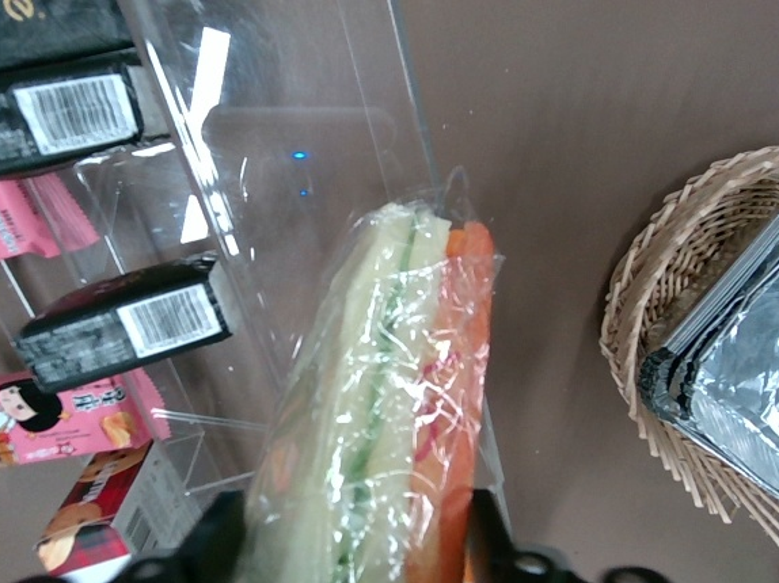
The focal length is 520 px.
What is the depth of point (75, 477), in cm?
36.5
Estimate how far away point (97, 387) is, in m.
0.275
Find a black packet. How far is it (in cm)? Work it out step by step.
Position in the image: (120, 324)
Opposite edges: (19, 356), (231, 289)
Size in pixels = sqrt((231 - 19)^2 + (356 - 289)^2) = 222 px
Real size: about 7.9 cm
Depth = focal length * real size / size in pixels = 520 * 7.9 / 222 = 18.5 cm
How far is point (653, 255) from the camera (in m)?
0.302
